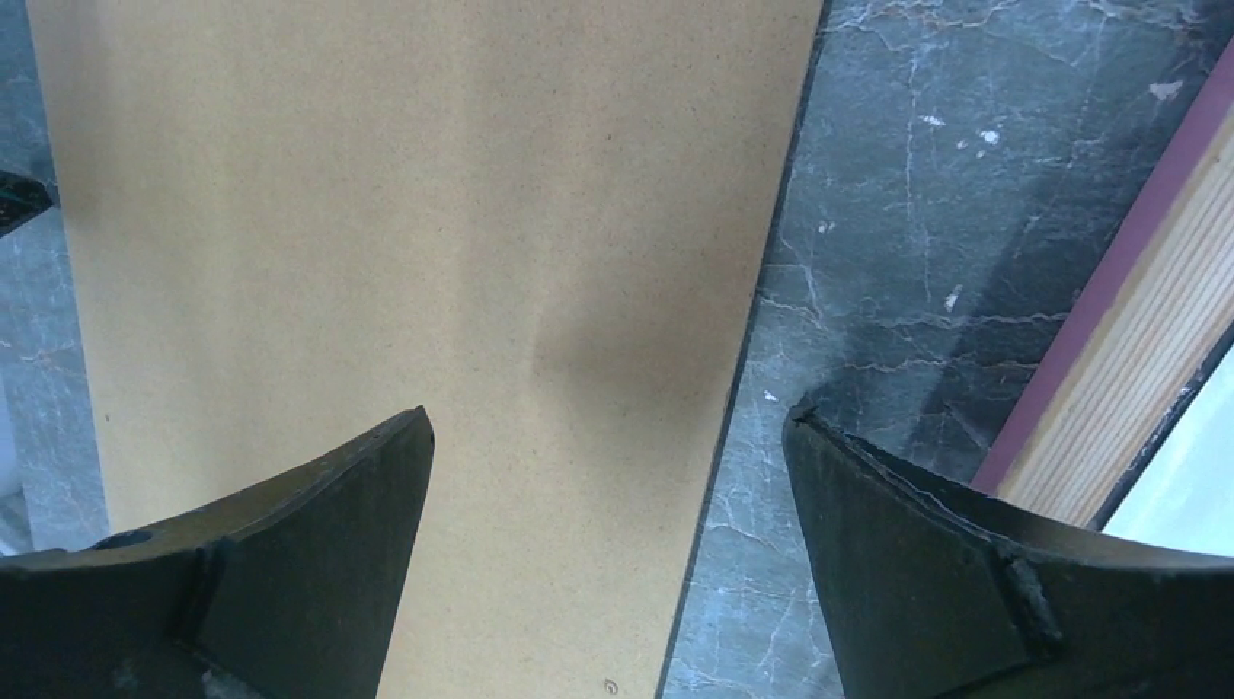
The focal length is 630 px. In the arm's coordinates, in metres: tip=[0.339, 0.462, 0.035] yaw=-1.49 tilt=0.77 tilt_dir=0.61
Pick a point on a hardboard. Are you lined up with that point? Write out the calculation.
Hardboard: at (418, 203)
Spot straight below the gripper: (645, 396)
Offset right in the picture ≈ -0.073 m
Offset up in the picture ≈ 0.050 m
Picture right, in the arm's axes = (cos(yaw), sin(yaw)) = (cos(-1.49), sin(-1.49)) = (0.081, -0.997)
Picture up, in the arm's axes = (-sin(yaw), cos(yaw)) = (0.997, 0.081)
Move = offset right * picture right + offset up * picture up = -0.073 * (0.081, -0.997) + 0.050 * (0.997, 0.081) = (0.044, 0.077) m
Goal = tip + move = (0.339, 0.462) + (0.044, 0.077) = (0.383, 0.539) m
Distance to move = sqrt(0.044^2 + 0.077^2) = 0.089 m
Lined up (within 0.02 m)? 0.089 >= 0.02, so no
